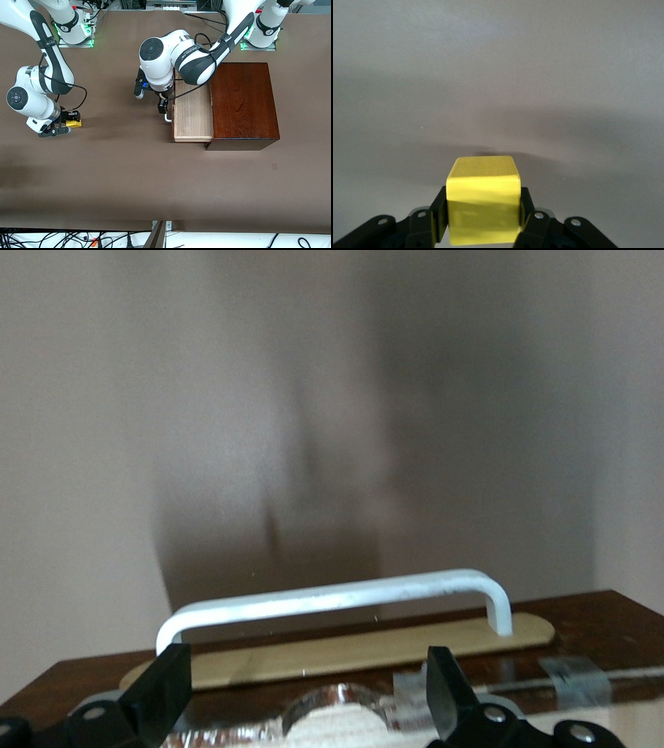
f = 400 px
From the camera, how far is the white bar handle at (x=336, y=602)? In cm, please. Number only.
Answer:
18.5
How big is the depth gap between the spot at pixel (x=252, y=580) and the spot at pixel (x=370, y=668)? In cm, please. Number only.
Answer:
15.7
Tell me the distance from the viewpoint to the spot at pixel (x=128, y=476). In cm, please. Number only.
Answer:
31.6
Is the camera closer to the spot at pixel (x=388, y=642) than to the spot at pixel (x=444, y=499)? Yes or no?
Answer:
Yes
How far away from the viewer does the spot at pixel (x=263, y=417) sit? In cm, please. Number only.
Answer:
30.9
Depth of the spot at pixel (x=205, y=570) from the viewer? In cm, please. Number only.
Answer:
33.3
